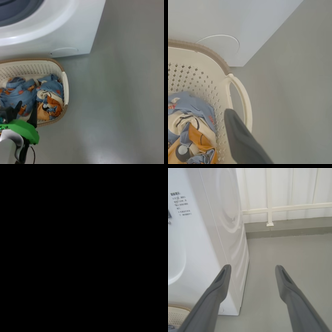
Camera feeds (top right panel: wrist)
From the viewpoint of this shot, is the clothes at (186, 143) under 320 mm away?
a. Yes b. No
a.
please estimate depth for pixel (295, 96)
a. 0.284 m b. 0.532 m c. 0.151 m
b.
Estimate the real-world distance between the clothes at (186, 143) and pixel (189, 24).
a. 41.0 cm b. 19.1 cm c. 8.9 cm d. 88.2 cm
b.
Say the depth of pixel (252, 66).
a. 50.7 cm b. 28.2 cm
a.
